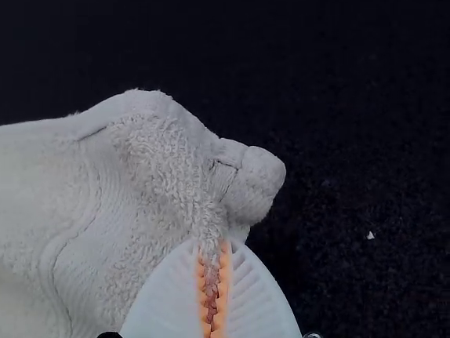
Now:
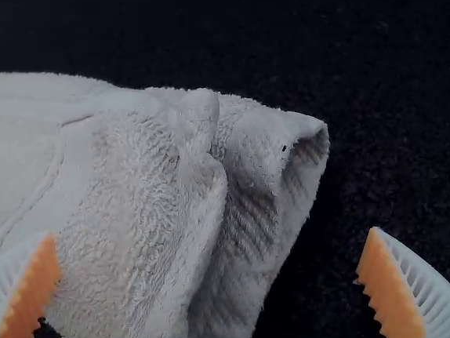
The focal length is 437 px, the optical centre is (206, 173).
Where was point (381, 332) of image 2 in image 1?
on the gripper
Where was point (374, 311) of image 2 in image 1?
on the gripper
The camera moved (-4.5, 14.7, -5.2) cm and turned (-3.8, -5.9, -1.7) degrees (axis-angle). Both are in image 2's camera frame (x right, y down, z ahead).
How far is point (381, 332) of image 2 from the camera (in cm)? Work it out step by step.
In image 1: it moves with the camera, so can't triangulate
Depth ~ 9.7 cm
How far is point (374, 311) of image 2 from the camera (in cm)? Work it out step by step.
In image 1: it moves with the camera, so can't triangulate
Depth ~ 10.4 cm
